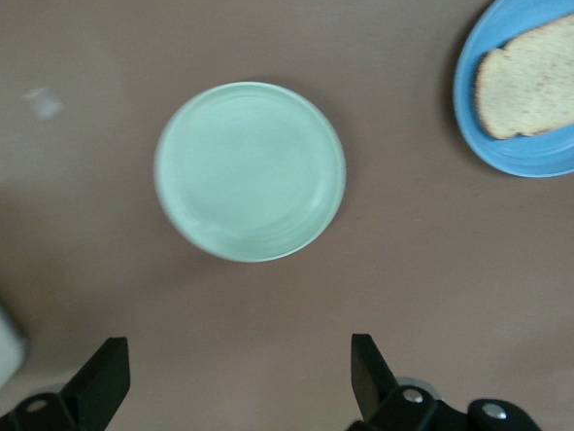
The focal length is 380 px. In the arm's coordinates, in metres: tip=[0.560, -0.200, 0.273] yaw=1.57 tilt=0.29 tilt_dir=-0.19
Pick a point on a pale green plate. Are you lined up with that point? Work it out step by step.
Pale green plate: pixel (251, 170)
Going straight down, the gripper lands at: (270, 169)
Gap right in the picture ≈ -0.021 m
Gap up in the picture ≈ -0.002 m
Picture right, in the arm's axes = (cos(yaw), sin(yaw)) = (cos(1.57), sin(1.57)) = (0.001, 1.000)
Picture up, in the arm's axes = (-sin(yaw), cos(yaw)) = (-1.000, 0.001)
Move = gap right × picture right + gap up × picture up = -0.021 × (0.001, 1.000) + (-0.002) × (-1.000, 0.001) = (0.002, -0.021) m
New position = tip + move = (0.560, -0.200) + (0.002, -0.021) = (0.562, -0.221) m
Distance to move = √(0.002² + (-0.021)²) = 0.021 m
Lined up (within 0.02 m)? 0.021 ≥ 0.02, so no
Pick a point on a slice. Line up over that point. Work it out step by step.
Slice: pixel (530, 91)
Going straight down, the gripper lands at: (270, 169)
Gap right in the picture ≈ 0.258 m
Gap up in the picture ≈ 0.080 m
Picture right, in the arm's axes = (cos(yaw), sin(yaw)) = (cos(1.57), sin(1.57)) = (0.001, 1.000)
Picture up, in the arm's axes = (-sin(yaw), cos(yaw)) = (-1.000, 0.001)
Move = gap right × picture right + gap up × picture up = 0.258 × (0.001, 1.000) + 0.080 × (-1.000, 0.001) = (-0.080, 0.258) m
New position = tip + move = (0.560, -0.200) + (-0.080, 0.258) = (0.480, 0.058) m
Distance to move = √((-0.080)² + 0.258²) = 0.270 m
Already lined up (within 0.02 m)? 0.270 ≥ 0.02, so no
